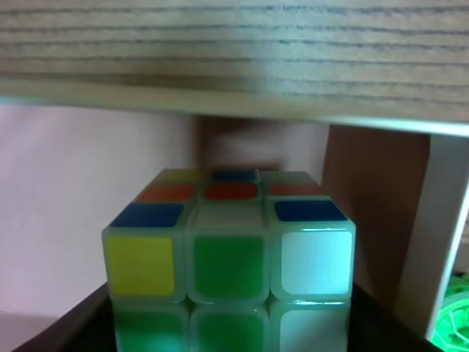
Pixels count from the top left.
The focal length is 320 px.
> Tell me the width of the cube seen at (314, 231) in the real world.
0.018 m
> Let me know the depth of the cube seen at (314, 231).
0.068 m
